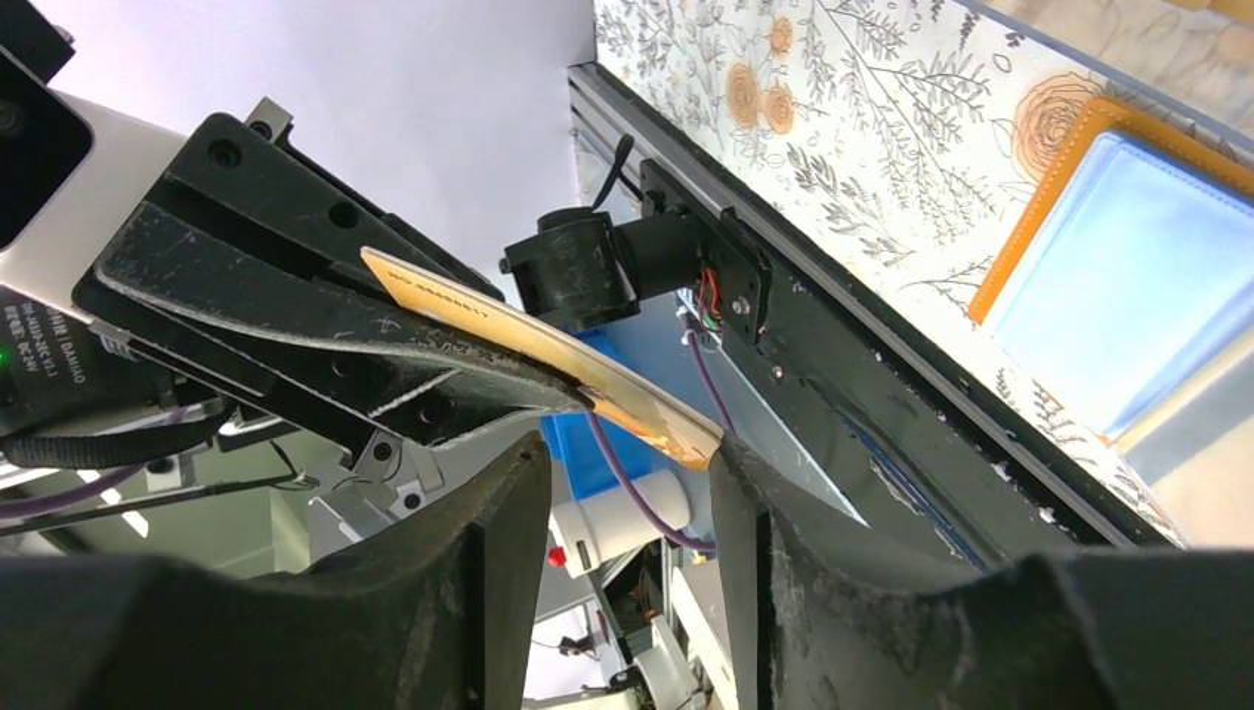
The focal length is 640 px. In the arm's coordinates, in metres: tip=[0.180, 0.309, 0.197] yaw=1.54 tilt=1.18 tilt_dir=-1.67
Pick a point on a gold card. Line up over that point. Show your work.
Gold card: at (633, 403)
Spot straight below the gripper: (677, 424)
Gap right in the image ≈ -0.007 m
Gap up in the image ≈ 0.003 m
Image right, in the arm's axes = (cos(yaw), sin(yaw)) = (cos(1.54), sin(1.54)) = (0.031, 1.000)
Image up, in the arm's axes = (-sin(yaw), cos(yaw)) = (-1.000, 0.031)
Move = gap right × image right + gap up × image up = -0.007 × (0.031, 1.000) + 0.003 × (-1.000, 0.031) = (-0.003, -0.007) m
New position = tip + move = (0.180, 0.309) + (-0.003, -0.007) = (0.177, 0.302) m
Distance to move = √((-0.003)² + (-0.007)²) = 0.008 m
Lined up before moving (within 0.02 m)? 0.008 < 0.02, so yes
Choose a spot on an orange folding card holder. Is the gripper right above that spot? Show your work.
Orange folding card holder: at (1103, 114)
Spot straight below the gripper: (677, 424)
Gap right in the image ≈ -0.042 m (measured in the arm's xy plane; from this camera angle, the point appears right of the landing spot)
Gap up in the image ≈ 0.026 m
Image right, in the arm's axes = (cos(yaw), sin(yaw)) = (cos(1.54), sin(1.54)) = (0.031, 1.000)
Image up, in the arm's axes = (-sin(yaw), cos(yaw)) = (-1.000, 0.031)
Move = gap right × image right + gap up × image up = -0.042 × (0.031, 1.000) + 0.026 × (-1.000, 0.031) = (-0.027, -0.041) m
New position = tip + move = (0.180, 0.309) + (-0.027, -0.041) = (0.153, 0.268) m
Distance to move = √((-0.027)² + (-0.041)²) = 0.049 m
Lined up (within 0.02 m)? 0.049 ≥ 0.02, so no
